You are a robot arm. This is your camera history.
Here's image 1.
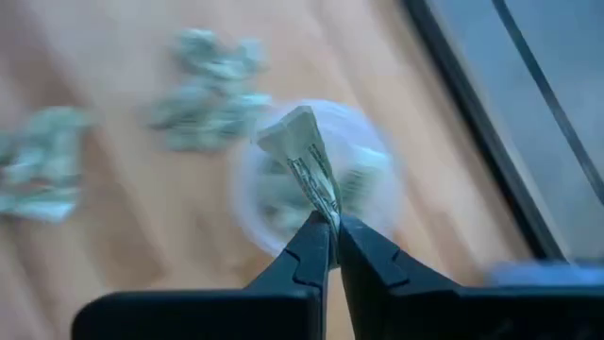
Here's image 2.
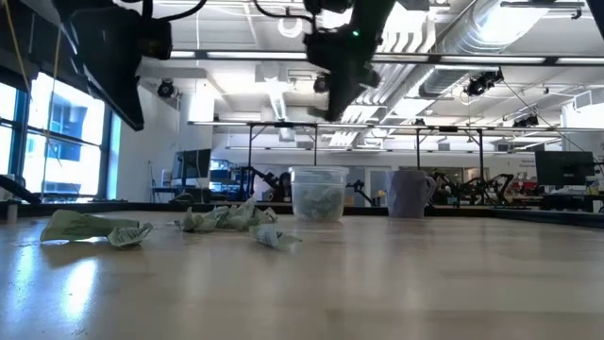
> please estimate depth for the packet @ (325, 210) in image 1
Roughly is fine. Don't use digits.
One hundred three millimetres
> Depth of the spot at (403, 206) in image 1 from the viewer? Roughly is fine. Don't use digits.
Two hundred ninety-three millimetres
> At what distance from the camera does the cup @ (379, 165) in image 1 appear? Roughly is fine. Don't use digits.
Two hundred ninety-one millimetres
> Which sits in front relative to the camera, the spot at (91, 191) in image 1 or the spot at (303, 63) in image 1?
The spot at (91, 191) in image 1
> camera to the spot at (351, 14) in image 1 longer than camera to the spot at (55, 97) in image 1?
Yes
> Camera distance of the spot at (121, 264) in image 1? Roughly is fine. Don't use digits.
Two hundred thirty-five millimetres
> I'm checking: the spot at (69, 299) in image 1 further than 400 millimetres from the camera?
No
